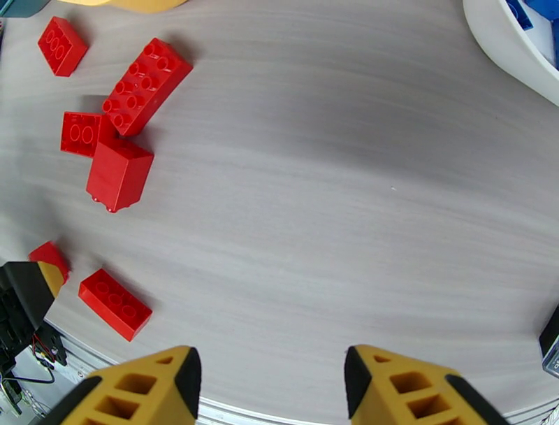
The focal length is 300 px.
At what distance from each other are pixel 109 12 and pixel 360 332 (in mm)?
330

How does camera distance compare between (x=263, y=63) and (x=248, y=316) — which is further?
(x=248, y=316)

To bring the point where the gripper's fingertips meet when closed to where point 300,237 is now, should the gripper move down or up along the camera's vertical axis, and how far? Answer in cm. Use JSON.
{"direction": "up", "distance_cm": 3.5}

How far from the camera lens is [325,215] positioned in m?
0.183

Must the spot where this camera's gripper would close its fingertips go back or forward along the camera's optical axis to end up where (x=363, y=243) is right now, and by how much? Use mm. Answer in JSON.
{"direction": "forward", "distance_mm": 94}

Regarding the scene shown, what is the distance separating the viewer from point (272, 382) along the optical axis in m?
0.230

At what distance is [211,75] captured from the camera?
0.170m

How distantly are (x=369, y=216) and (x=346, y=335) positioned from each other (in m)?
0.094

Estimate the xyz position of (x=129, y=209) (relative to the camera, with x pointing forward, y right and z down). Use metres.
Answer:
(0.207, -0.114, -0.005)

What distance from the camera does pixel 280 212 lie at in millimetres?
187

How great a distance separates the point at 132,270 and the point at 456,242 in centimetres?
25.0

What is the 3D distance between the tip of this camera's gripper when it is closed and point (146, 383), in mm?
46

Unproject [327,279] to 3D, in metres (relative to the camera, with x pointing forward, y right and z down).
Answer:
(0.194, 0.034, 0.043)

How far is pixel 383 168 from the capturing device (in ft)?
0.554

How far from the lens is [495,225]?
0.163m

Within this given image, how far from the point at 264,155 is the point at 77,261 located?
213mm

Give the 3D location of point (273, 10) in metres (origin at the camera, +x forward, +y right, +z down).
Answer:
(0.152, -0.002, -0.130)

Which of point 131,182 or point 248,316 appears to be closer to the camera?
point 131,182

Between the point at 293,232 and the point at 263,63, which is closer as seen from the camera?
the point at 263,63

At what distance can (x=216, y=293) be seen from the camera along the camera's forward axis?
0.696 ft

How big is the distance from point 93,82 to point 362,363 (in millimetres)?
256

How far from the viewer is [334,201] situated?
0.180 meters

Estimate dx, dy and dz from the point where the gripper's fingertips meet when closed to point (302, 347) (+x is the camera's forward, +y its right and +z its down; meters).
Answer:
(0.123, 0.017, 0.053)

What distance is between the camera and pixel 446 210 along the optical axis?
0.168 m

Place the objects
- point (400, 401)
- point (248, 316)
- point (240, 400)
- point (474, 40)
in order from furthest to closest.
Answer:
point (240, 400) > point (248, 316) > point (474, 40) > point (400, 401)

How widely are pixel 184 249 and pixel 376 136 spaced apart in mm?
152

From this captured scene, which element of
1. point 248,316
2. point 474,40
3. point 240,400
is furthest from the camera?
point 240,400
